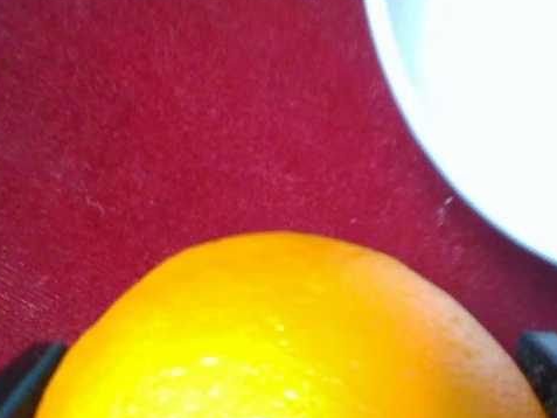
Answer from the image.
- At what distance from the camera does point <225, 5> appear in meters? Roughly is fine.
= 0.20
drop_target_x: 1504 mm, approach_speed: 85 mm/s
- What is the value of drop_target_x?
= 1504 mm
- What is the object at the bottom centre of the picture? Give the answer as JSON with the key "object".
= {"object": "round orange fruit"}
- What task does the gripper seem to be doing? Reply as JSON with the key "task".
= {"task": "picking up or holding a piece of fruit"}
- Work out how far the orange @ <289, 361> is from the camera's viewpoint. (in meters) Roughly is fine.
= 0.08
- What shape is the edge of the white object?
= The white object has a smoothly curved, rounded edge.
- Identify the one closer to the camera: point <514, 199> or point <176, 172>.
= point <514, 199>
